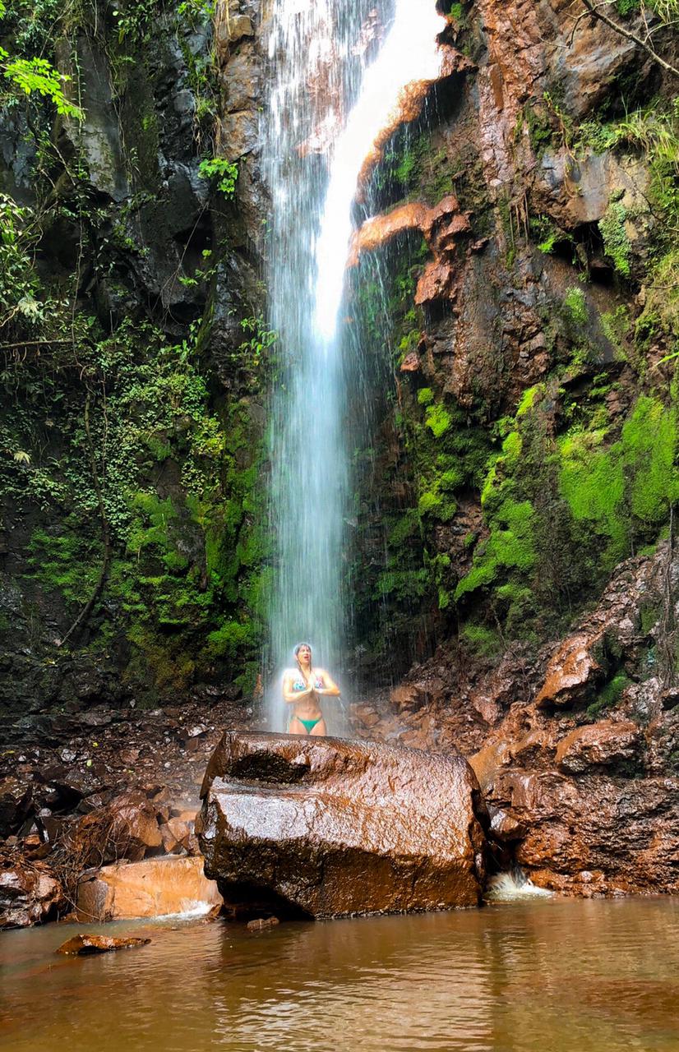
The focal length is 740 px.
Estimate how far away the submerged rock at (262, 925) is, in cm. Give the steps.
Edges: (246, 927), (279, 920)
Real size ≈ 21.2 cm
Apparent size = sqrt((279 - 246)^2 + (927 - 920)^2) = 34 px
Distance = focal length * real size / apparent size = 740 * 21.2 / 34 = 461.4 cm
